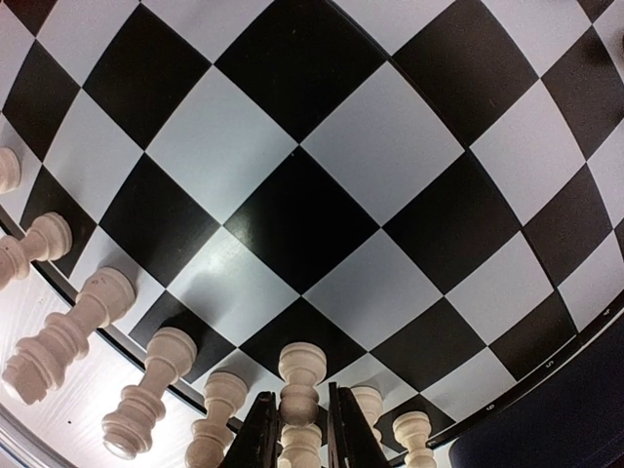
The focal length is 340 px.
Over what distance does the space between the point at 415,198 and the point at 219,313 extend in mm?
70

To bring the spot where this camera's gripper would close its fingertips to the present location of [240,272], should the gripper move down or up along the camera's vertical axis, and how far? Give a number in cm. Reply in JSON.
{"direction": "up", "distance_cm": 4.1}

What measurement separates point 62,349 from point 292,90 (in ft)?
0.301

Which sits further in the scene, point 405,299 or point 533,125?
point 405,299

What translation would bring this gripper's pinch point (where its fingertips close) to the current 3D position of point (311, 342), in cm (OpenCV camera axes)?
(0.3, -1.6, 1.4)

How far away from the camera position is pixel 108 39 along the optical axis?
7.5cm

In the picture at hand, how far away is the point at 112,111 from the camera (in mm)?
83

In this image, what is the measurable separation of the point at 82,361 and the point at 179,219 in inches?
4.77

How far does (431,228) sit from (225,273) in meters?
0.062

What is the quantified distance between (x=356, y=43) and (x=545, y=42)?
5.6 centimetres

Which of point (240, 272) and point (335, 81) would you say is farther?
point (240, 272)

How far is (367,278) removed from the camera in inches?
3.82

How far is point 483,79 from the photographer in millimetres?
74

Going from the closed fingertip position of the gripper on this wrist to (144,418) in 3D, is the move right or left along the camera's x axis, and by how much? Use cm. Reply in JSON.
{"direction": "left", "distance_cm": 4.3}

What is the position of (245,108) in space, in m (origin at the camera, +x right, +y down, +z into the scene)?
(-0.015, -0.032, 0.082)

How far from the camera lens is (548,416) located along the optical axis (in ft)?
0.378

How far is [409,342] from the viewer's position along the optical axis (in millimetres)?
105

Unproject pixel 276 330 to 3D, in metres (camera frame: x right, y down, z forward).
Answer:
(-0.009, 0.031, 0.106)

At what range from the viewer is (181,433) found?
0.518ft

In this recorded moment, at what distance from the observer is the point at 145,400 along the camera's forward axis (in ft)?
0.265

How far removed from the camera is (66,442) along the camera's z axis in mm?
188

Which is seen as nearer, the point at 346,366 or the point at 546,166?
the point at 546,166

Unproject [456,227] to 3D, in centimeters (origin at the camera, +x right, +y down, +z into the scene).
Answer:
(4.4, -0.2, 9.0)

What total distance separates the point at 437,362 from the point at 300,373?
5.0 cm

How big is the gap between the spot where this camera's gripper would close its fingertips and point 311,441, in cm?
3.7
